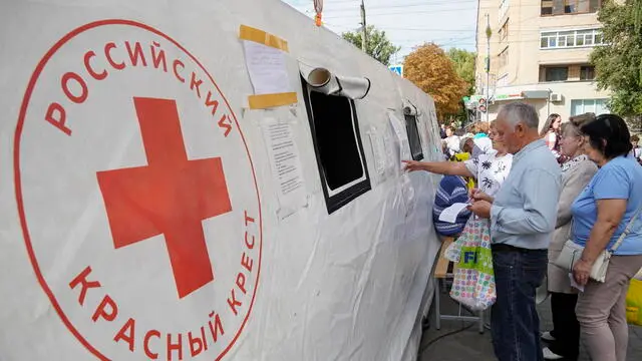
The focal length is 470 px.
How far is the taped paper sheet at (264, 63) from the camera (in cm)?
167.4
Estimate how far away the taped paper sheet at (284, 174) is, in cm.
170.1
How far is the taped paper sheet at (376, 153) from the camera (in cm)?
306.5
